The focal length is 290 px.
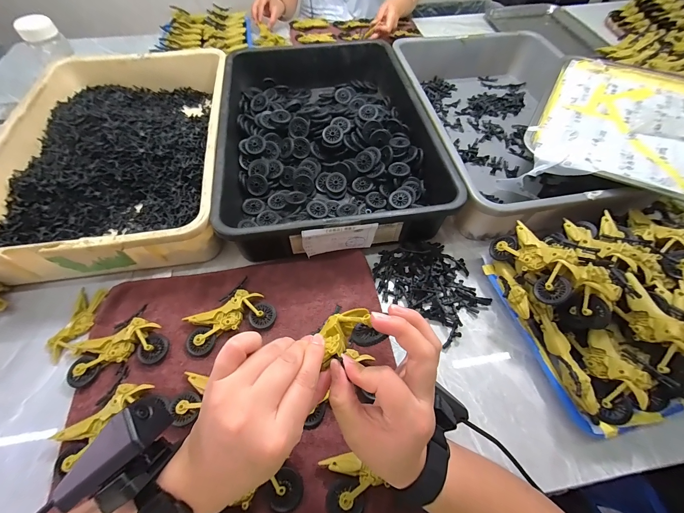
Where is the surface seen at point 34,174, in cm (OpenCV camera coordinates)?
(-50.9, -13.5, 47.7)

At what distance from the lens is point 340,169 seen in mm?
527

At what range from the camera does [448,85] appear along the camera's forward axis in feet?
2.383

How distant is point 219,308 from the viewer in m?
0.403

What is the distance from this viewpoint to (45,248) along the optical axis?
35.9cm

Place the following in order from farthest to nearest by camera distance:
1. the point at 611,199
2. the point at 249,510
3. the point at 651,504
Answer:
1. the point at 651,504
2. the point at 611,199
3. the point at 249,510

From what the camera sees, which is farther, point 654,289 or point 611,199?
point 611,199

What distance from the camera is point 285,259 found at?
17.98 inches

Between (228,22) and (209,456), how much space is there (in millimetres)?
1021

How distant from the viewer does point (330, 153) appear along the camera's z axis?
0.542 metres

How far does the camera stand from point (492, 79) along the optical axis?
736 mm

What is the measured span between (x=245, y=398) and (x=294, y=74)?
733mm

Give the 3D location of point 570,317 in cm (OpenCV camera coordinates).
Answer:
(29.0, 7.8, 36.5)

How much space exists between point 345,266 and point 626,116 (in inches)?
21.91

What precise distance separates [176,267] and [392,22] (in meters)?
0.809

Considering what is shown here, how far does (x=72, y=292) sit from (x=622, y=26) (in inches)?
59.47

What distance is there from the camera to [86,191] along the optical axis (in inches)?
19.15

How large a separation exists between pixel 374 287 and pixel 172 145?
0.446 meters

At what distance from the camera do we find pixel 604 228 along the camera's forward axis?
0.394 m

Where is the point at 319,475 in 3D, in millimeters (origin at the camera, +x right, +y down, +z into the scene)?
(-24, 240, 315)

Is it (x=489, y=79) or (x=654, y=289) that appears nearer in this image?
(x=654, y=289)

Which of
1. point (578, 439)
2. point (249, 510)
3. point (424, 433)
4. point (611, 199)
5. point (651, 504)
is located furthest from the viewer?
point (651, 504)
